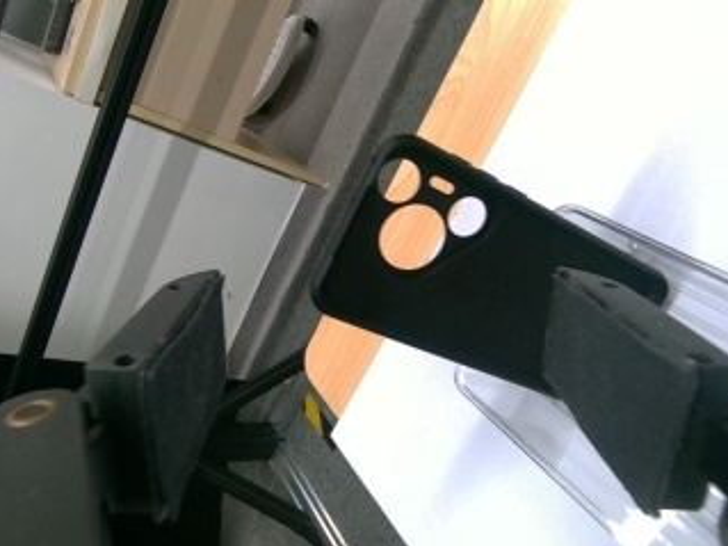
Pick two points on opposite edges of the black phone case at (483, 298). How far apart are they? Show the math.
True span ≈ 7.9 cm
Opposite edges: (452, 359), (533, 201)
Span in the image = √((533 - 452)² + (359 - 201)²) = 178 px
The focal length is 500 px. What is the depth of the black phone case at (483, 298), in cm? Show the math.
Depth = focal length × true span / span in the image = 500 × 7.9 / 178 = 22.2 cm
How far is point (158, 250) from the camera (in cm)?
134.6
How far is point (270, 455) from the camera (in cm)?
146.4
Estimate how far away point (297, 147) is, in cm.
171.4
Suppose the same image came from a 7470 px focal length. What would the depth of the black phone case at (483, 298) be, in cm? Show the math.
Depth = focal length × true span / span in the image = 7470 × 7.9 / 178 = 331.5 cm
